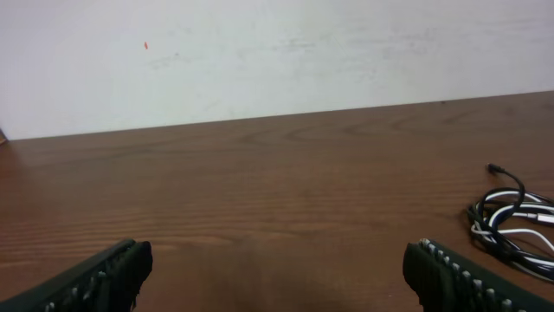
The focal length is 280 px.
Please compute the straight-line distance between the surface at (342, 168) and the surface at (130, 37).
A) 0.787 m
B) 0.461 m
B
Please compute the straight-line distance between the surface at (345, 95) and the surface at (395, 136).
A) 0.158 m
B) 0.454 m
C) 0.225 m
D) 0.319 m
A
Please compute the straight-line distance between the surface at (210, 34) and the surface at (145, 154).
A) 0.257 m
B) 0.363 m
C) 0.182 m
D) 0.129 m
A
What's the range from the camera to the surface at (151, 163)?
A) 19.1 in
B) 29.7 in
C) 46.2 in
A
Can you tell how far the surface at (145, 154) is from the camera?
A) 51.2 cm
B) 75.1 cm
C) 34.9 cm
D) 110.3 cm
A
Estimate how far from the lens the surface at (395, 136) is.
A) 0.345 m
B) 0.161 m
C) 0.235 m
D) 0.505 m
D
